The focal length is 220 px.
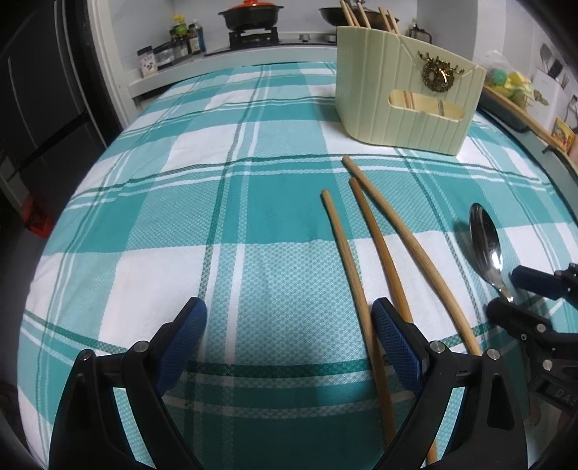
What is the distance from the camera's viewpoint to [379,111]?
0.575 feet

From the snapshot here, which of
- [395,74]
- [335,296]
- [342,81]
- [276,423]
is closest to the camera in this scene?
[276,423]

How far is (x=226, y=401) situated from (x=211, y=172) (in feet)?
0.586

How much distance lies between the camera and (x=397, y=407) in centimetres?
7.8

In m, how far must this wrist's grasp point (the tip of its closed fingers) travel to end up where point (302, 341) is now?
0.032

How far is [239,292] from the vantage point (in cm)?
12.2

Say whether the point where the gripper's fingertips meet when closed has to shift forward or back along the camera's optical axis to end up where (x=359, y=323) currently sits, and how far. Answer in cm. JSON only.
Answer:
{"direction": "back", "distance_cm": 2.3}

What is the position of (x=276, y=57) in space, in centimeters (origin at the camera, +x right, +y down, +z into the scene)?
(-2.9, -49.7, 46.1)

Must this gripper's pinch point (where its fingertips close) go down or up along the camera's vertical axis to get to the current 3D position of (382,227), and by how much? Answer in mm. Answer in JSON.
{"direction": "up", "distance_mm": 43}

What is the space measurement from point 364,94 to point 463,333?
20.8 cm

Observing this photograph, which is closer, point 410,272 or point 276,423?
point 276,423

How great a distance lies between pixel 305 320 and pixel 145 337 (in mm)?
96

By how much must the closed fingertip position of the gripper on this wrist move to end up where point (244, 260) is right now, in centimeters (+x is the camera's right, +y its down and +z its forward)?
(-2.6, -2.2, 0.4)

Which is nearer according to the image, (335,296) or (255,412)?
(255,412)

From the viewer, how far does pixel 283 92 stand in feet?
1.028

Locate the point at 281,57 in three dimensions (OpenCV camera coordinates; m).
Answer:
(-0.015, -0.498, 0.463)

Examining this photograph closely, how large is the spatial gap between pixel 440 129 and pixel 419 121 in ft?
0.100

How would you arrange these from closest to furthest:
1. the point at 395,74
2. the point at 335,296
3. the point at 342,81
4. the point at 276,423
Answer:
the point at 276,423
the point at 335,296
the point at 395,74
the point at 342,81

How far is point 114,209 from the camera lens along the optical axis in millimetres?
173

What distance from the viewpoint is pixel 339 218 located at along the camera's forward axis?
14.8 centimetres

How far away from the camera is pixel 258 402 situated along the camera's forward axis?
86 mm

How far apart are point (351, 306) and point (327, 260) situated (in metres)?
0.031

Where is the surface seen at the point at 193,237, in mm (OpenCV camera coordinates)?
(-65, -1, 147)

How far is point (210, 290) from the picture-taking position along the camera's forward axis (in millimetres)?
123

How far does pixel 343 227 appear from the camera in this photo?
0.145m

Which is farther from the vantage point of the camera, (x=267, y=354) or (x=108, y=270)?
(x=108, y=270)

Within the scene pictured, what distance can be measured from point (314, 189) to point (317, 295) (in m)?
0.085
